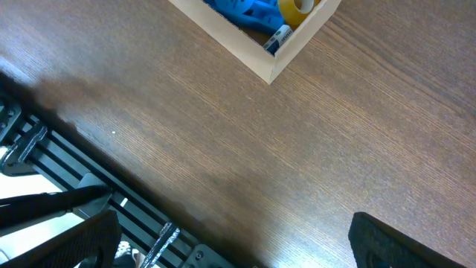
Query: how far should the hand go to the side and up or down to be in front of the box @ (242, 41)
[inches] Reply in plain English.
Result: Shift it 0.2 inches to the right and 2.1 inches up.
